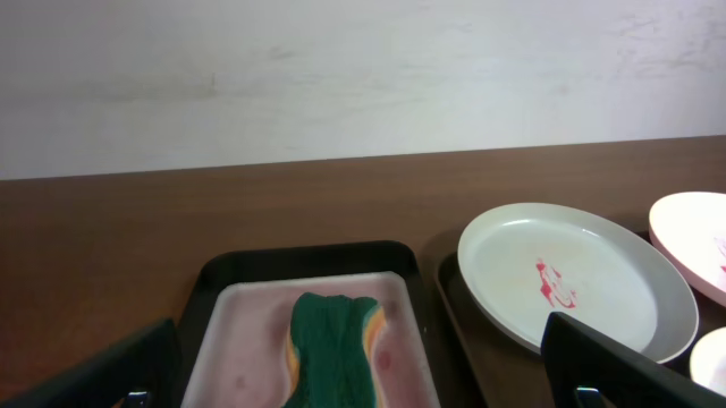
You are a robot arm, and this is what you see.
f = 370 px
[request] Pick the farther one: pixel (568,124) or pixel (207,365).
[reply] pixel (568,124)
[request] What distance separates pixel (317,188) from the camera, in centimetres? Roughly is fine. Digits only.
[reply] 53
[request] Verify: pixel (437,24) has smaller depth from the camera than pixel (707,134). (Y/N)
[reply] Y
[request] I need to know which is nearer the camera, pixel (305,365) or pixel (84,62).
[reply] pixel (305,365)
[request] How far is pixel (84,62) to pixel (707,134), in centimetres? Roughly is fine. Digits only.
[reply] 107
